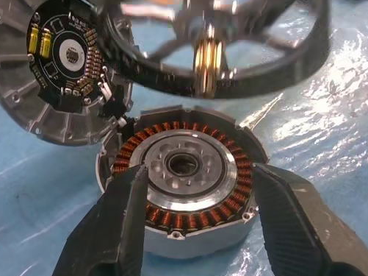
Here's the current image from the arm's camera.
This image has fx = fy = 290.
Q: From the camera's point of view, is the point at (357, 269) or the motor housing at pixel (182, 182) farther away?
A: the motor housing at pixel (182, 182)
Q: Does the point at (117, 226) appear closer to the camera than the point at (128, 88) in this picture?
A: yep
Q: Compute the depth of the point at (299, 75) in camera coordinates.
A: approximately 0.098 m
Q: Compare the depth of the point at (361, 21) and the point at (304, 192). Which is farther?
A: the point at (361, 21)
Q: What's the depth of the point at (331, 223) in this frame?
A: approximately 0.068 m
Q: dist the point at (299, 75) to the motor housing at pixel (182, 182)?
A: approximately 0.079 m
